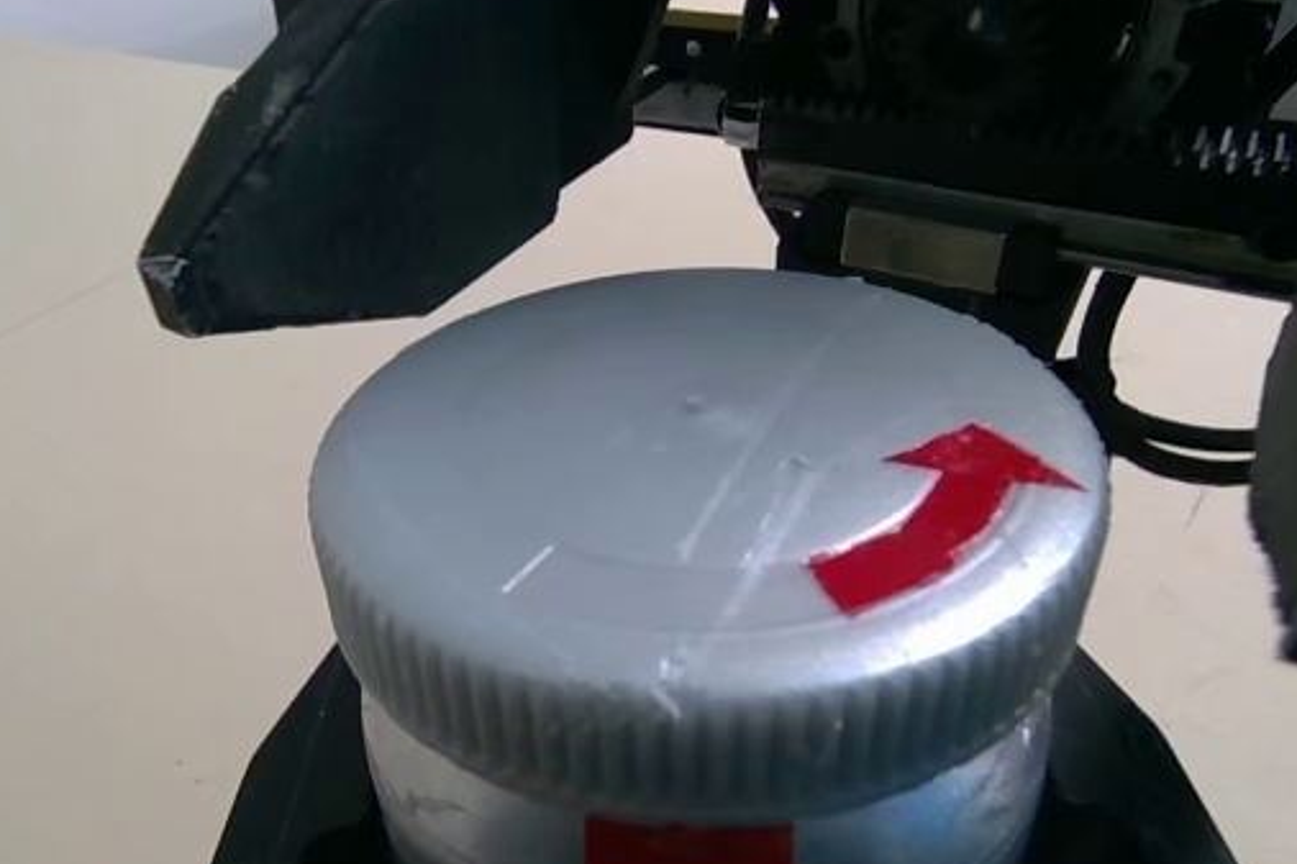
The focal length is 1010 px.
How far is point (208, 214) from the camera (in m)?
0.09
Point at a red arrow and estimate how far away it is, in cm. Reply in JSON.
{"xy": [936, 519], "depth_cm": 7.0}
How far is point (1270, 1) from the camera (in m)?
0.11
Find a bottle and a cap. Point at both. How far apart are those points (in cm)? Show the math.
Bottle: pixel (467, 816), depth ≈ 7.3 cm
Cap: pixel (683, 483), depth ≈ 7.4 cm
Offset in the image plane ≈ 2.9 cm
Depth offset = 7.4 - 7.3 = 0.1 cm
Straight-line distance = √(offset in the image plane² + depth offset²) = √(2.9² + 0.1²) = 2.9 cm
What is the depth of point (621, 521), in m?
0.07
